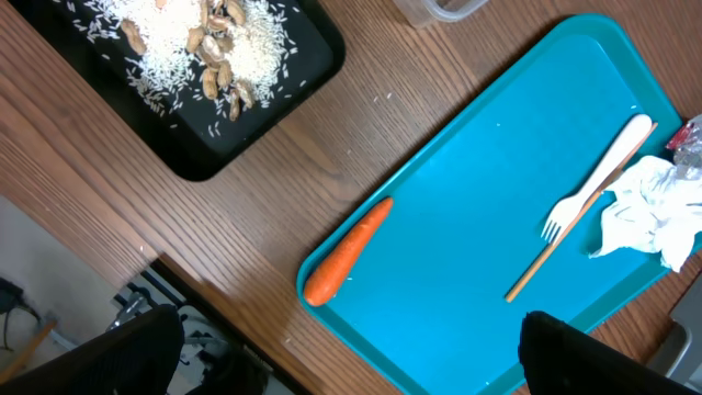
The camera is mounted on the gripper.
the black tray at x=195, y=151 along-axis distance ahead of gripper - 26 centimetres
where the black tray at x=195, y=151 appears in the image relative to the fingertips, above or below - Above
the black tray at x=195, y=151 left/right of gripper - Left
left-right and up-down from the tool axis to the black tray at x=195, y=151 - 15 centimetres left / 4 centimetres down
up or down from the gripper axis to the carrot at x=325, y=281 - Down
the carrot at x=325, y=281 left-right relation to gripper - Left
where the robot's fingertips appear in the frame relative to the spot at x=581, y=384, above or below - Above
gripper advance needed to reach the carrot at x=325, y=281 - 22 centimetres
